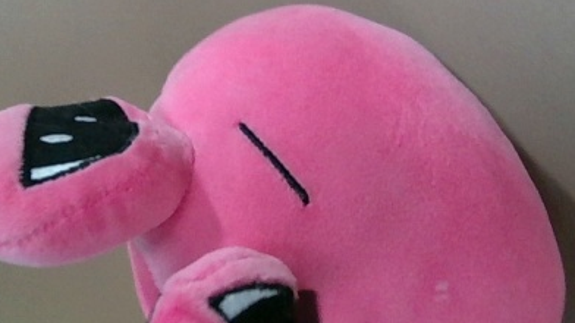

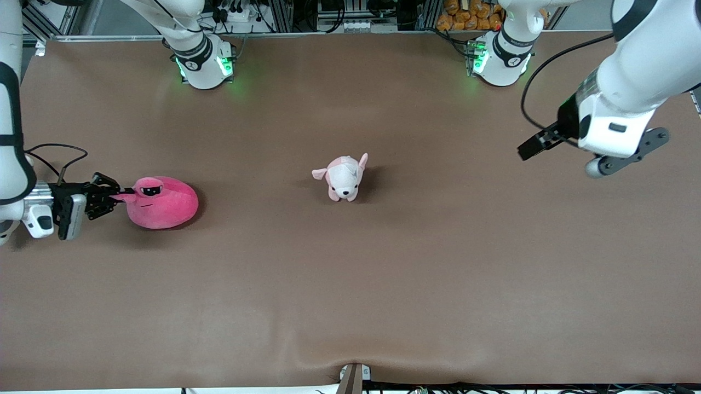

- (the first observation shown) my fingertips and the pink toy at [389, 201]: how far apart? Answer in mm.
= 60
